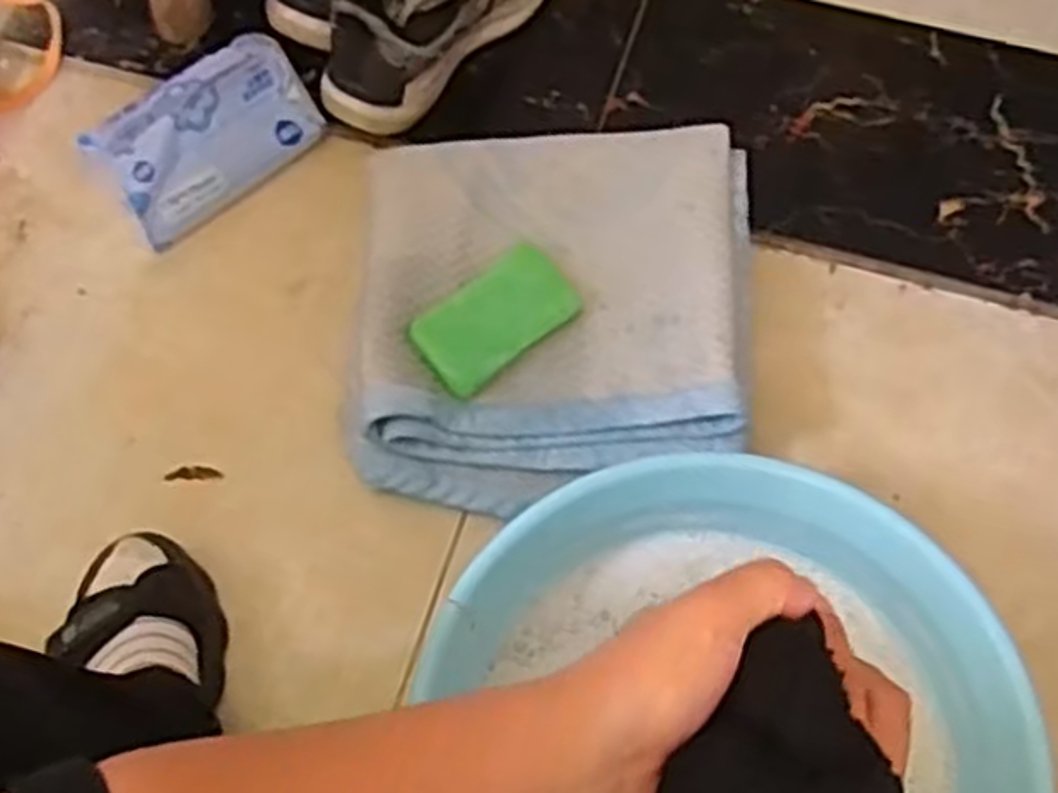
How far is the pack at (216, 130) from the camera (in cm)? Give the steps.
Edge pixels: (119, 196), (299, 76)
True size ≈ 17.3 cm
Size in pixels = √((299 − 119)² + (196 − 76)²) = 216 px
Focal length ≈ 1090 px
Depth = focal length × true size ÷ size in pixels = 1090 × 17.3 ÷ 216 = 87.3 cm
